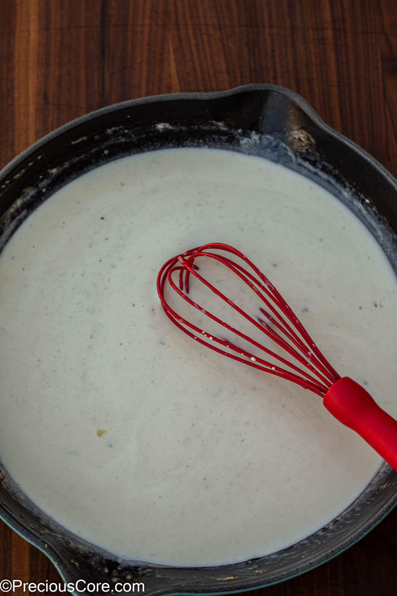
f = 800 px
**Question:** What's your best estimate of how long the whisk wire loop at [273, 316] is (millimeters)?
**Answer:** 127 millimeters

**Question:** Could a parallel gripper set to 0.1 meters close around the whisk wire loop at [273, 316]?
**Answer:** yes

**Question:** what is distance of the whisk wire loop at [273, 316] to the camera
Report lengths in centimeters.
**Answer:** 50.8 centimeters

